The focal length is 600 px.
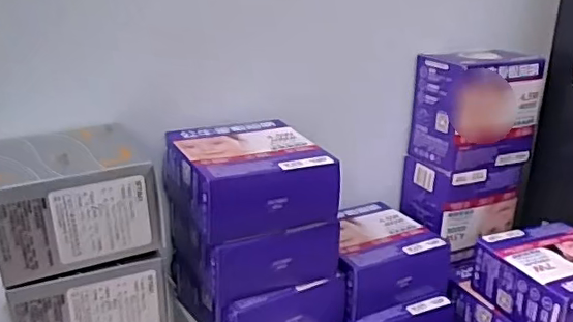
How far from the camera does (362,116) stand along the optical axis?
1.056m

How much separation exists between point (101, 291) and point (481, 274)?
314 mm

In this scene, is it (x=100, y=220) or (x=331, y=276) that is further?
(x=331, y=276)

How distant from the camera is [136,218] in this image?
37.6 cm

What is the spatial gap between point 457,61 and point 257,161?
8.40 inches

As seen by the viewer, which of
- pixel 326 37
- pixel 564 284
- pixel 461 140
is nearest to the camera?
pixel 564 284

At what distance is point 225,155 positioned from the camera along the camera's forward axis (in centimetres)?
42.6

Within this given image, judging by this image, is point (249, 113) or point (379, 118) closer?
point (249, 113)

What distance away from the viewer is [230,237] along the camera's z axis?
40.3cm

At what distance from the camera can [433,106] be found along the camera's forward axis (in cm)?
53.8

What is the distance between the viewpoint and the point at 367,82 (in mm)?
1053

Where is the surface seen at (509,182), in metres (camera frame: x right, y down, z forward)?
(0.210, 0.021, 0.571)

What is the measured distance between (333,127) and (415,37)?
0.230 meters

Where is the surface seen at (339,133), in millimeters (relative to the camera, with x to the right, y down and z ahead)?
(91, -48, 1033)

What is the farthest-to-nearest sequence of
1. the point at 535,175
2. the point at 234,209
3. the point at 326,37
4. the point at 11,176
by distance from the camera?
the point at 326,37 → the point at 535,175 → the point at 234,209 → the point at 11,176

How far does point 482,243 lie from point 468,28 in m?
0.675

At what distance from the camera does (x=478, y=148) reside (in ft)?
1.743

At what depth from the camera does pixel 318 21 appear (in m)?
0.989

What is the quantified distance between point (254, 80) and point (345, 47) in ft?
0.667

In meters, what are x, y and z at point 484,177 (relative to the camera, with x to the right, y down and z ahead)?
(0.180, 0.015, 0.551)

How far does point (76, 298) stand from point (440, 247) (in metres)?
0.295

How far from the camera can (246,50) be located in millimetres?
888

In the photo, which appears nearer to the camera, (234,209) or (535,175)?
(234,209)
